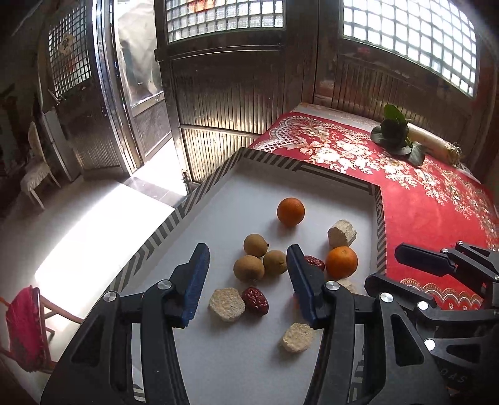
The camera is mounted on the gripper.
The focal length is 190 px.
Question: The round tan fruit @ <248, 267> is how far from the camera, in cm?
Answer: About 16.6 cm.

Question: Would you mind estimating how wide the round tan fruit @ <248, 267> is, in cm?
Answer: About 2.8 cm.

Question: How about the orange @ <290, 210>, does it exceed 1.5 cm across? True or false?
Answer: True.

